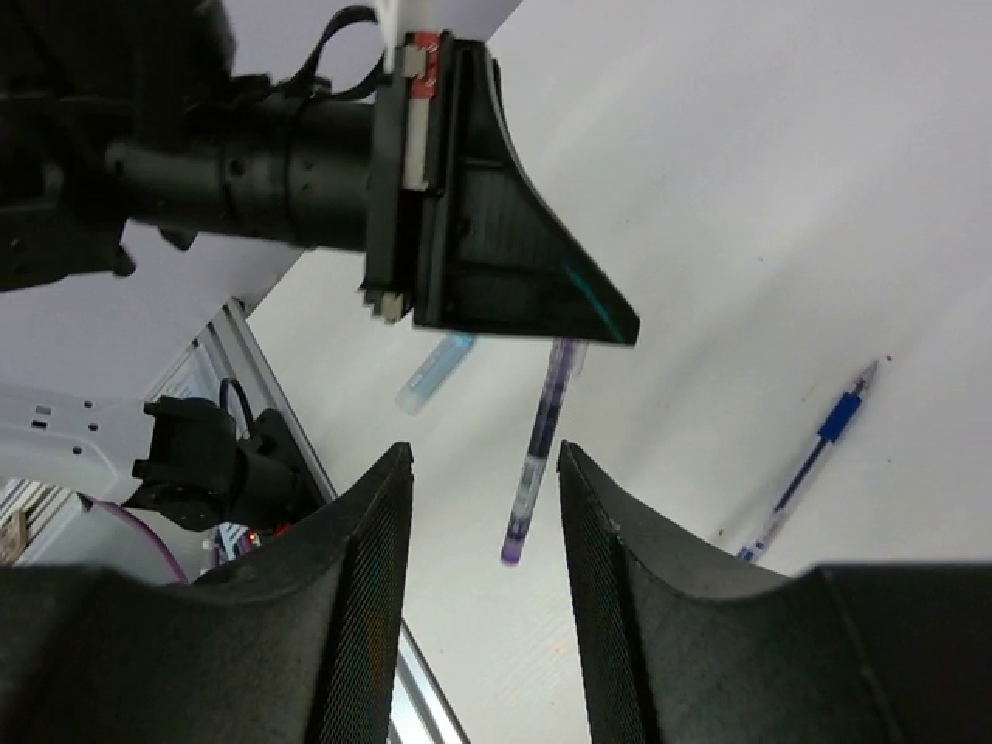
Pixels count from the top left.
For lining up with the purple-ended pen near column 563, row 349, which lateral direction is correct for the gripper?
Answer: right
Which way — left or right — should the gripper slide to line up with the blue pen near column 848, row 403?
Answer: right
